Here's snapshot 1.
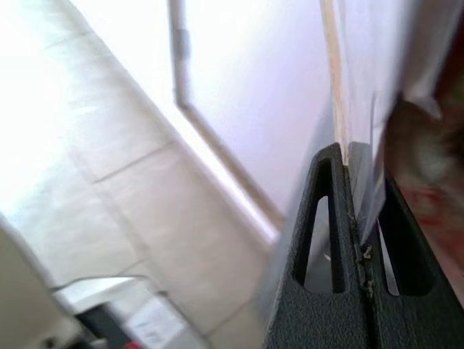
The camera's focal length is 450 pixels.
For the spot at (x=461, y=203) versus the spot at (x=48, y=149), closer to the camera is the spot at (x=461, y=203).
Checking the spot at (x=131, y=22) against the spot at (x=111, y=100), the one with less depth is the spot at (x=131, y=22).
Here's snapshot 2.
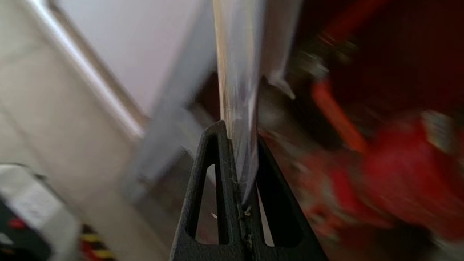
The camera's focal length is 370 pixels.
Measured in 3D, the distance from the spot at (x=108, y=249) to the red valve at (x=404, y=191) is 1.11 m.
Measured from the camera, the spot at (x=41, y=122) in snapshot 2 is 1.26 m away.
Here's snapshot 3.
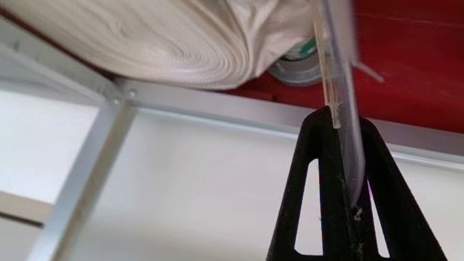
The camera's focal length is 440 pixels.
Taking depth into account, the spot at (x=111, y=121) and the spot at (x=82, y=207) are 0.10 m apart.
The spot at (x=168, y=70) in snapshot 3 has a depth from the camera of 0.51 m.
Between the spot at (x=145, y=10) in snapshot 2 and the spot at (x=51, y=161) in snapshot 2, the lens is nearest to the spot at (x=145, y=10) in snapshot 2.
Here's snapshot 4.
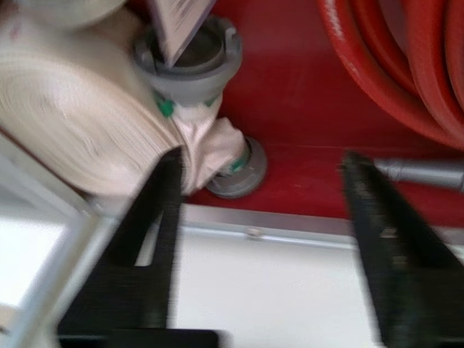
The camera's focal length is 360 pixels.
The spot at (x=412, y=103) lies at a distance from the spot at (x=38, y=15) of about 0.30 m.
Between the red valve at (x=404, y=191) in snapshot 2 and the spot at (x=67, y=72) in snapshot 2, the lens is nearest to the red valve at (x=404, y=191) in snapshot 2.
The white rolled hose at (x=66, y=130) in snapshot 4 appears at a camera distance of 0.41 m.
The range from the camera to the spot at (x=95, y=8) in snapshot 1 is 1.54 m.
